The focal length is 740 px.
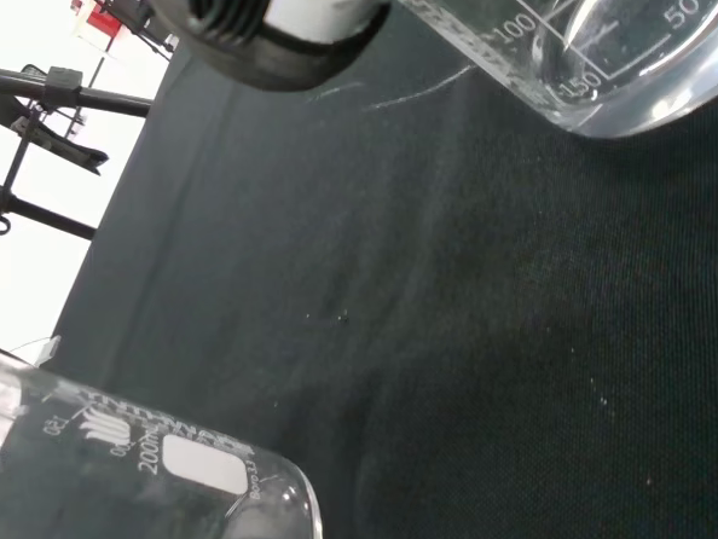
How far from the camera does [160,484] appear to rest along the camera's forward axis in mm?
148

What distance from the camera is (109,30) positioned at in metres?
5.259

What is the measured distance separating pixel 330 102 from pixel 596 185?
170mm

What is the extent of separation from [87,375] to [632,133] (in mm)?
367

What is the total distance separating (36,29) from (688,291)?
5.845 meters

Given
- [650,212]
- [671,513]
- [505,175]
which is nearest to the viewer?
[671,513]

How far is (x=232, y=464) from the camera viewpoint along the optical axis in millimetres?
163

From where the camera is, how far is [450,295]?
6.83 inches

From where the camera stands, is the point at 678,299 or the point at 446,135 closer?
the point at 678,299

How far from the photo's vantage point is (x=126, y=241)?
0.511 m

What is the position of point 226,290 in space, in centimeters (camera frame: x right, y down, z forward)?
(-5.4, 0.9, 30.2)

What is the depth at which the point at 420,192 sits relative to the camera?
0.207 metres

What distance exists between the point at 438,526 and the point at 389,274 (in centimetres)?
7.5

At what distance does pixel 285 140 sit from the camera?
326 millimetres

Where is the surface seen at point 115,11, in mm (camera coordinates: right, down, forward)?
(-1553, -1650, 4765)

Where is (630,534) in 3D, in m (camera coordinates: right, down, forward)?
(0.040, 0.039, 0.110)

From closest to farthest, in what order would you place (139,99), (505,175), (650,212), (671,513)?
(671,513), (650,212), (505,175), (139,99)

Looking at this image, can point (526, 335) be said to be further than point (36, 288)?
No

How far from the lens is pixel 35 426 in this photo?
14.0cm

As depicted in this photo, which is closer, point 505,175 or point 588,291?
point 588,291

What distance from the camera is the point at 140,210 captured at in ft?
1.702

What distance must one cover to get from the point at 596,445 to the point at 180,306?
0.253m
